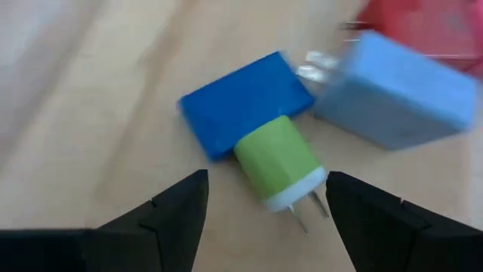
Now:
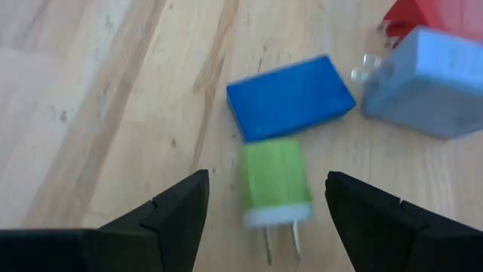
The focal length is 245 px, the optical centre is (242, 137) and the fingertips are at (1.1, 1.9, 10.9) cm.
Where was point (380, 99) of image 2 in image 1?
[326, 100]
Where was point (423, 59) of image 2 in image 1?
[363, 64]
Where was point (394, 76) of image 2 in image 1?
[338, 79]
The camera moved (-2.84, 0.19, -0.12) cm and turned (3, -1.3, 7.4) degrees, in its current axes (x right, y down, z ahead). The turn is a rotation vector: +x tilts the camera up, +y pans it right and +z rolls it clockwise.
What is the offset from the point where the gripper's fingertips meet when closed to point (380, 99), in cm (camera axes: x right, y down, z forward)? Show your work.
Same point in image 1: (326, 100)
Lens distortion: small
Without the rotation = (326, 100) rotated by (-3, 1.3, -7.4) degrees = (327, 102)
Disparity in x = 327 - 380 = -53 px
Pixels from centre = 327 - 242 = 85 px
Depth = (focal length * move right - pixels from centre * move ahead) / disparity = (245 * (-2.84) - 85 * (-0.12)) / (-53) = (-695.8 - (-10.2)) / (-53) = -685.6 / (-53) = 12.9 cm
Right of the camera = (x - centre x) * depth / focal length = (380 - 242) * 12.9 / 245 = 7.3 cm
Down from the camera = (y - centre y) * depth / focal length = (99 - 137) * 12.9 / 245 = -2.0 cm
From the fingertips = (right, down, depth) - fingertips = (7.3, -2.0, 12.9) - (1.1, 1.9, 10.9) = (6.2, -3.9, 2.0) cm
Between the fingers? no
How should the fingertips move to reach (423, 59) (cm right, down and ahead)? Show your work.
Same point in image 1: (363, 64)
Lens distortion: small
Without the rotation = (363, 64) rotated by (-3, 1.3, -7.4) degrees = (358, 62)
Disparity in x = 358 - 423 = -65 px
Pixels from centre = 358 - 242 = 116 px
Depth = (focal length * move right - pixels from centre * move ahead) / disparity = (245 * (-2.84) - 116 * (-0.12)) / (-65) = (-695.8 - (-13.92)) / (-65) = -681.88 / (-65) = 10.5 cm
Right of the camera ~ 7.9 cm
Down from the camera ~ -3.4 cm
From the fingertips = (right, down, depth) - fingertips = (7.9, -3.4, 10.5) - (1.1, 1.9, 10.9) = (6.8, -5.3, -0.4) cm
Between the fingers? no
